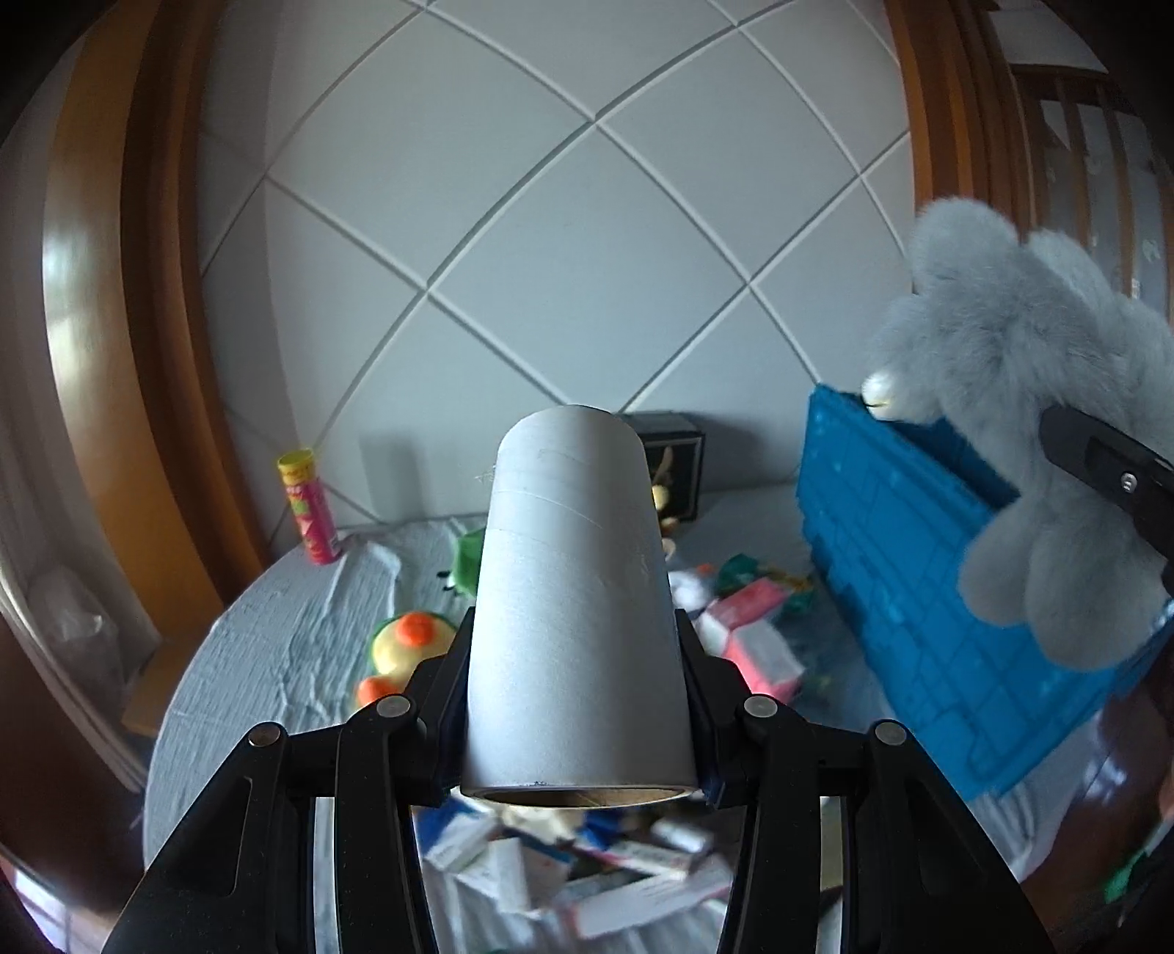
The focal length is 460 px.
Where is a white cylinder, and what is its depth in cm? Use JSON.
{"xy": [577, 680], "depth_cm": 7.9}
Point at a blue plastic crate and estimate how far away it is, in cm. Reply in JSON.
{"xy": [894, 501], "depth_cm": 40.4}
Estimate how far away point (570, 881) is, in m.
0.297
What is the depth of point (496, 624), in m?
0.091
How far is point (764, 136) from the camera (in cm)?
60.8
